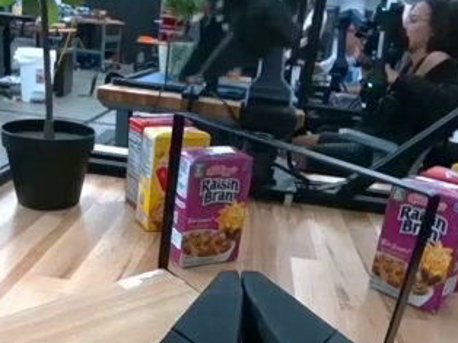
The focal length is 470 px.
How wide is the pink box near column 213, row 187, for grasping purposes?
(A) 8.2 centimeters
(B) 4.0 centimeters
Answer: (A)
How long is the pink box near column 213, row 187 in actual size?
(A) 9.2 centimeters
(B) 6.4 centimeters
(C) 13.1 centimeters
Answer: (C)
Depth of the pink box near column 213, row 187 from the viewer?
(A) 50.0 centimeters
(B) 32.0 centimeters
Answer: (A)
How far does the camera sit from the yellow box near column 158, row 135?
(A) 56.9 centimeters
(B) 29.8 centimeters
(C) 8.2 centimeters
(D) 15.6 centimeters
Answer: (A)
